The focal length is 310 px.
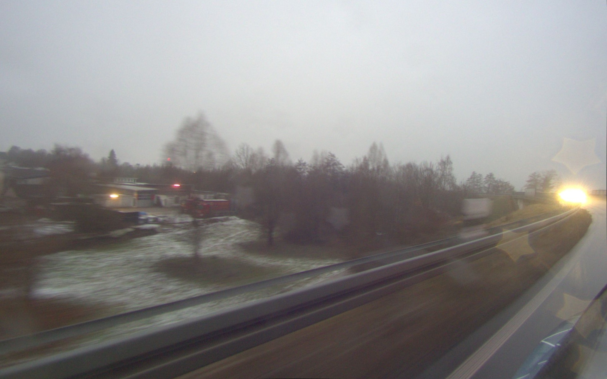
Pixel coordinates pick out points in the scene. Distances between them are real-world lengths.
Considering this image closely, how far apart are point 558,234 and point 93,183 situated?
47.4 m

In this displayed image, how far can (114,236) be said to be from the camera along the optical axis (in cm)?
4220

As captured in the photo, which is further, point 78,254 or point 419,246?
point 78,254

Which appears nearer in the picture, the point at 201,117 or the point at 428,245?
the point at 428,245

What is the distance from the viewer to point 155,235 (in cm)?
4801

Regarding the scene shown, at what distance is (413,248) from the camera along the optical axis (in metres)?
18.6

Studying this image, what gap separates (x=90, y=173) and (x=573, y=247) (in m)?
46.9

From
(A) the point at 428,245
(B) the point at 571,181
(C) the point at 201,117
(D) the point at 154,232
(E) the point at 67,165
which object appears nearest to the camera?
(A) the point at 428,245

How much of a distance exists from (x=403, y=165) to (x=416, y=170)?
260 cm

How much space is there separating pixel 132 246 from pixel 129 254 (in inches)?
162

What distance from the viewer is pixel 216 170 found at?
3288 centimetres

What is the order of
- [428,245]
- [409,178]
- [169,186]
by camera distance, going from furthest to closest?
1. [409,178]
2. [169,186]
3. [428,245]

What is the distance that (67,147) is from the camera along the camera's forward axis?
76508mm

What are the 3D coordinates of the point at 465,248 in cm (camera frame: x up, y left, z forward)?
(-210, -583, 1099)

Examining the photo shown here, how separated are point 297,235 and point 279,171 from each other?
11.4 m

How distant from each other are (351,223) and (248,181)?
84.8 ft

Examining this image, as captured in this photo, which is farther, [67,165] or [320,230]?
[320,230]

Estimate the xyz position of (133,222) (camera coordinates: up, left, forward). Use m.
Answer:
(-5.49, 26.05, 49.22)

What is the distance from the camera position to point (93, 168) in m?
42.5

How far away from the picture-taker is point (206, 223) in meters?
34.7

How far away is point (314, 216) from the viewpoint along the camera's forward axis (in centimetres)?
5155

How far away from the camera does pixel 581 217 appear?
17527 millimetres

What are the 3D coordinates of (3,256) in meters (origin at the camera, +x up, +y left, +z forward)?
(-1.86, 8.05, 8.53)
